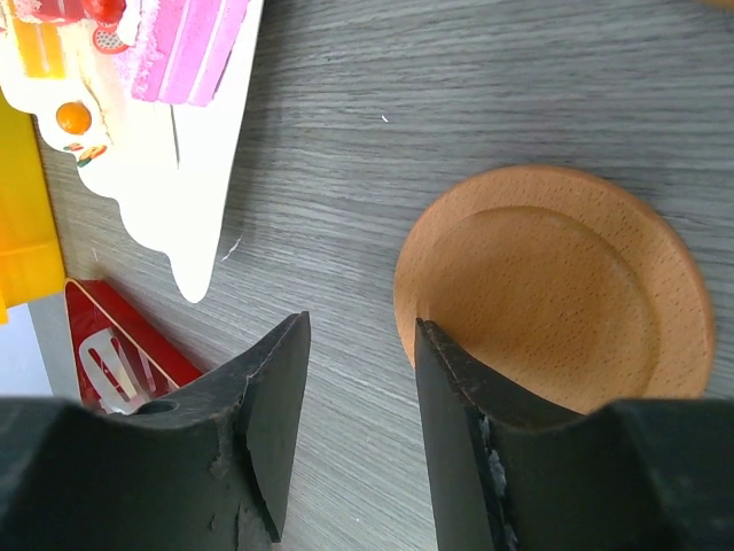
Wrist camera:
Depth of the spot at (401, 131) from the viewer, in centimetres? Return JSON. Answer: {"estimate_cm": 14.4}
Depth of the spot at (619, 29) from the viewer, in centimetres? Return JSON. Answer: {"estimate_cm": 10.1}
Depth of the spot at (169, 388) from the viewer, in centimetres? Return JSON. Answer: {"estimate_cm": 27.9}
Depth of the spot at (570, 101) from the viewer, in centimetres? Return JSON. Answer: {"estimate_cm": 11.1}
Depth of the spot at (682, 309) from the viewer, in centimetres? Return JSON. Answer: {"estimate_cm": 10.3}
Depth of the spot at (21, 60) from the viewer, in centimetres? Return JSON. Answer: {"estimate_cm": 25.1}
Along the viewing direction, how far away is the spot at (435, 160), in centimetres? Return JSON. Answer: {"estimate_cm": 13.9}
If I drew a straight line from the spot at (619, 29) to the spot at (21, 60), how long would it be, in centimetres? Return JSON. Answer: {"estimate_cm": 30.1}
